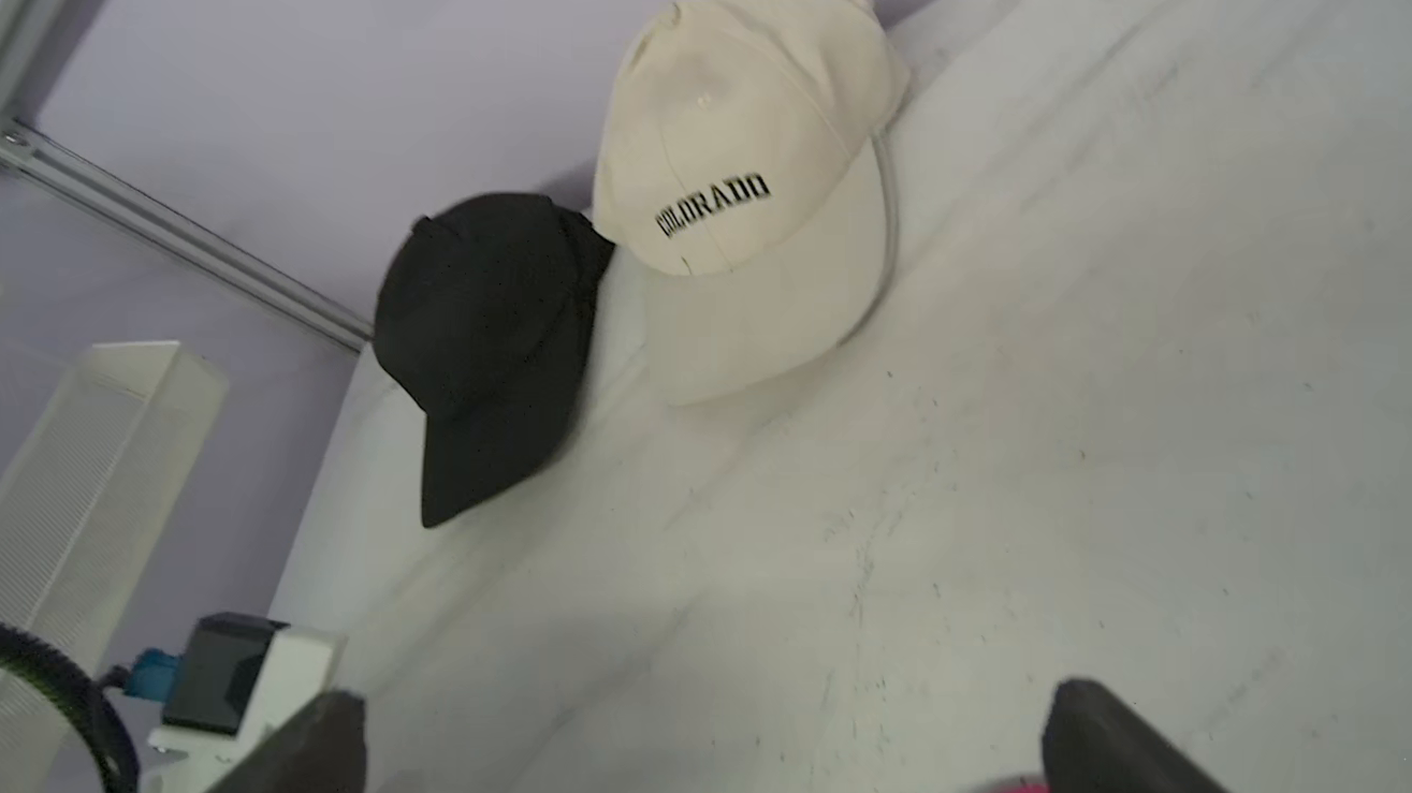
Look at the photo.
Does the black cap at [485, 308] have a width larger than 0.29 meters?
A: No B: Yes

A

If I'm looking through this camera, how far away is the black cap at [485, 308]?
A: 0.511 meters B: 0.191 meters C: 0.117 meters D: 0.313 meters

A

